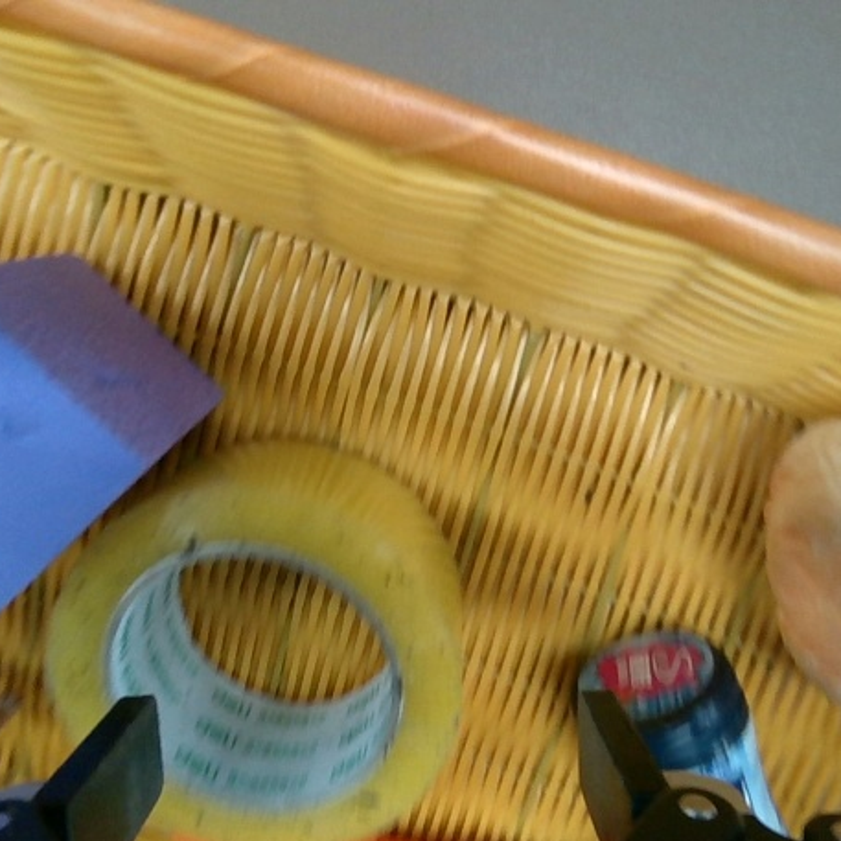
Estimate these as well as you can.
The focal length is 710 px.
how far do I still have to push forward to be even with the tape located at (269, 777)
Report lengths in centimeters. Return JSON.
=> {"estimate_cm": 4.4}
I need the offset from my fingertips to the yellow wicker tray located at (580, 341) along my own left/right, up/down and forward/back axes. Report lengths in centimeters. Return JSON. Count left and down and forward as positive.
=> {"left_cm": -5.8, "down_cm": -8.4, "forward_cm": 4.9}
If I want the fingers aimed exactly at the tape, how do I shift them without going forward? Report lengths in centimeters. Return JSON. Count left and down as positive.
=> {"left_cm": 3.3, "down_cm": 4.6}
